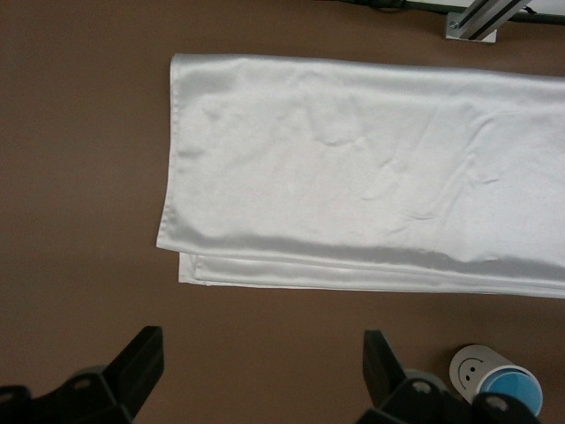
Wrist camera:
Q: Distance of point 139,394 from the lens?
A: About 0.127 metres from the camera.
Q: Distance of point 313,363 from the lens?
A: About 0.553 metres from the camera.
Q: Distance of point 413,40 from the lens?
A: About 0.540 metres from the camera.
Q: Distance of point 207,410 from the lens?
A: About 0.554 metres from the camera.
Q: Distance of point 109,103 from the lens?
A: About 0.538 metres from the camera.
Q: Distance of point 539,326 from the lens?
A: About 0.555 metres from the camera.
